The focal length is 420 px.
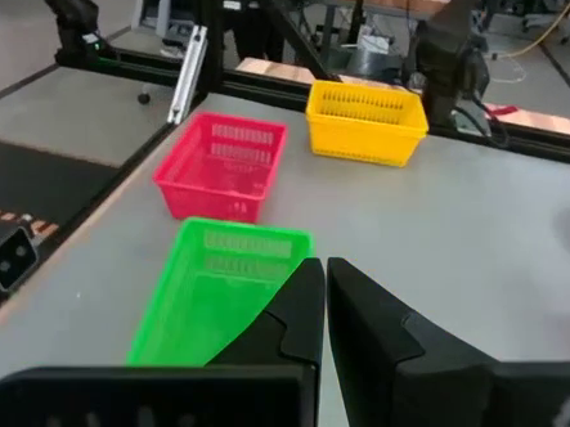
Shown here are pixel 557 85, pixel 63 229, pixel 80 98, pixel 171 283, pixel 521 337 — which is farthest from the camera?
pixel 557 85

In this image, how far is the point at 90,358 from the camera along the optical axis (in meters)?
0.314

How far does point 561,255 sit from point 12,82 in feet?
9.228

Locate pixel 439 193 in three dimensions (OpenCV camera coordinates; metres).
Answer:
(0.195, -0.025, 0.521)

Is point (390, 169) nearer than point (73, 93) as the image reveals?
Yes

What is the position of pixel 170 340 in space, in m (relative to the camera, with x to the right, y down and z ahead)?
(-0.086, 0.096, 0.315)

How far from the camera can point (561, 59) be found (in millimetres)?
3618

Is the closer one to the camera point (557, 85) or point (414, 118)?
point (414, 118)

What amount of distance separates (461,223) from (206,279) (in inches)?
11.72

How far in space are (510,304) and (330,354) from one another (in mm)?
189

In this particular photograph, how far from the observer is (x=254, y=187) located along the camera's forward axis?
493 millimetres

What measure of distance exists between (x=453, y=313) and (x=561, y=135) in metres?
0.442

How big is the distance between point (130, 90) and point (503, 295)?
97.40 inches

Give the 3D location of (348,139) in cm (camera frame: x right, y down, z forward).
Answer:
(8.1, -9.5, 53.5)

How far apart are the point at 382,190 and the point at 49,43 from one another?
10.370ft

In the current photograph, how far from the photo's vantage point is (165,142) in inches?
21.95

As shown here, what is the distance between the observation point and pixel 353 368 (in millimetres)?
81

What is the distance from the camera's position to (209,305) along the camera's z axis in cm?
36.0

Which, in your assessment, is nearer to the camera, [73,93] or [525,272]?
[525,272]

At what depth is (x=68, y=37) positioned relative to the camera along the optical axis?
681mm

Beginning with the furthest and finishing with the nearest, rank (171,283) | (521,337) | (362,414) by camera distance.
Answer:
1. (521,337)
2. (171,283)
3. (362,414)

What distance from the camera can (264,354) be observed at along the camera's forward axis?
60 mm

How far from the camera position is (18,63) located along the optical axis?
8.499 ft
